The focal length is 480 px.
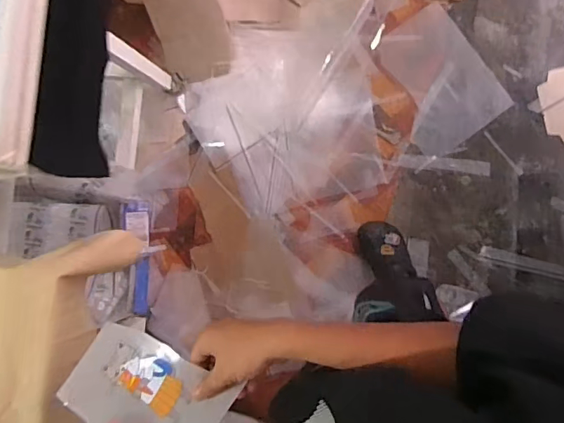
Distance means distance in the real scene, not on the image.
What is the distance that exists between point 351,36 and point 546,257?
0.833 meters

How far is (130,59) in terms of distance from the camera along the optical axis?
117.1 centimetres

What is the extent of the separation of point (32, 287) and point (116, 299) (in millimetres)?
608

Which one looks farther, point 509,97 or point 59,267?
point 509,97

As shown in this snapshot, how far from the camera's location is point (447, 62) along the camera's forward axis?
1358mm

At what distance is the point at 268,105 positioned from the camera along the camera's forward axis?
1426 millimetres

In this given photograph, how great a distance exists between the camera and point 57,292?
63.8 cm

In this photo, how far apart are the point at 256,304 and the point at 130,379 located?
87.7 cm

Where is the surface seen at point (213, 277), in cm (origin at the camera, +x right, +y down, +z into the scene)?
(-20.6, 19.7, 146.0)

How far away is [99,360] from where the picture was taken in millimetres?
567

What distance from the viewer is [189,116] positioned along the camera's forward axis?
145.6 centimetres

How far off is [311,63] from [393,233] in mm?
553

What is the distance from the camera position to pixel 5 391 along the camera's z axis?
63.4 cm

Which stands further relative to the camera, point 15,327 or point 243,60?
point 243,60

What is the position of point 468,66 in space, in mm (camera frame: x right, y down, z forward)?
(534, -414, 1358)

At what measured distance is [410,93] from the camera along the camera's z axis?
54.06 inches

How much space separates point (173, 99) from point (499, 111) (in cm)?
94.9

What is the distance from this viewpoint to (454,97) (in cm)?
136.3

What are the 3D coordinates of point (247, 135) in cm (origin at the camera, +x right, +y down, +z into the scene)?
(-10.1, -23.1, 143.8)

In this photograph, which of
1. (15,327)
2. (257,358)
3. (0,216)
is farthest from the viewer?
(0,216)

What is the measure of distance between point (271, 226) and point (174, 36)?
619 millimetres

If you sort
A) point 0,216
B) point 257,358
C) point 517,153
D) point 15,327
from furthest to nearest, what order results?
1. point 517,153
2. point 0,216
3. point 15,327
4. point 257,358
